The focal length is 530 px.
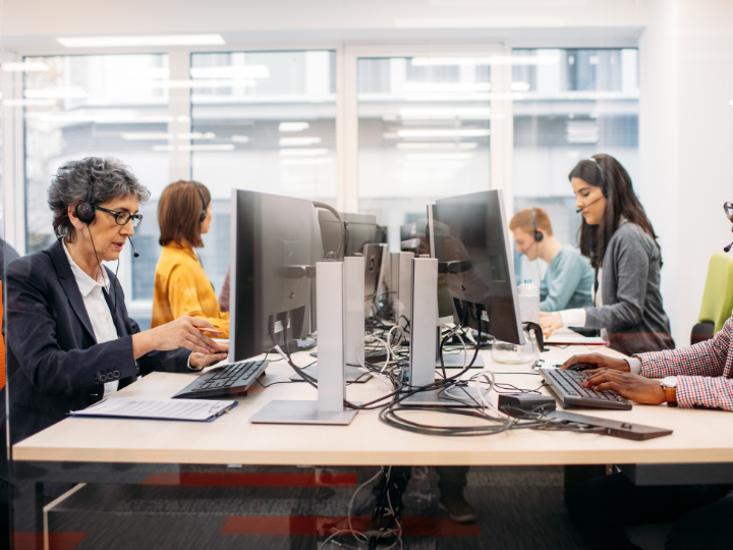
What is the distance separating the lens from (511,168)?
12.0 ft

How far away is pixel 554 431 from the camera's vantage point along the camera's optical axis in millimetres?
1037

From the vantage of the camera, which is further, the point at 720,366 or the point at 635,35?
the point at 635,35

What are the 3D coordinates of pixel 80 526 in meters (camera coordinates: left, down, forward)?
(0.63, 0.56, 1.16)

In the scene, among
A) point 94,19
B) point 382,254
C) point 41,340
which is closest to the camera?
point 41,340

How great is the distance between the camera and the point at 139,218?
1565 millimetres

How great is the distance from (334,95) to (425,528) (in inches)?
112

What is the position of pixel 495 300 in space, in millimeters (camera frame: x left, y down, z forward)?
(-304, 61, 1256)

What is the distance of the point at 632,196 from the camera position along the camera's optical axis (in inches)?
97.3

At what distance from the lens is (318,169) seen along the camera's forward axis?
3.61 metres

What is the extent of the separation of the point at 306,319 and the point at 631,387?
0.78 m

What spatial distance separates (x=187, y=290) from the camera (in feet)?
7.38

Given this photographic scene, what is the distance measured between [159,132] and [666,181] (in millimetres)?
3274

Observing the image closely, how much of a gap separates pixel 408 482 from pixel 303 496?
1.49 feet

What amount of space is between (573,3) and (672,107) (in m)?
0.88

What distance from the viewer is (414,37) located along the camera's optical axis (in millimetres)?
3474

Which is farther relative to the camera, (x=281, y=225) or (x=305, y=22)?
(x=305, y=22)

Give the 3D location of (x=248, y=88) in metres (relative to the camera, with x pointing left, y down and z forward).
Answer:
(0.81, -1.28, 3.62)

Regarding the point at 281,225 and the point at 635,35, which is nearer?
the point at 281,225

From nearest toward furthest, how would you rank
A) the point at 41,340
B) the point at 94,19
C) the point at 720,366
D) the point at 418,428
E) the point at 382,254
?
the point at 418,428 < the point at 41,340 < the point at 720,366 < the point at 382,254 < the point at 94,19

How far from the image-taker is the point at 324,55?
3.60 metres

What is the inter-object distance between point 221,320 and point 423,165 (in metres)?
1.89

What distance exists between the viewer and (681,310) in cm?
311
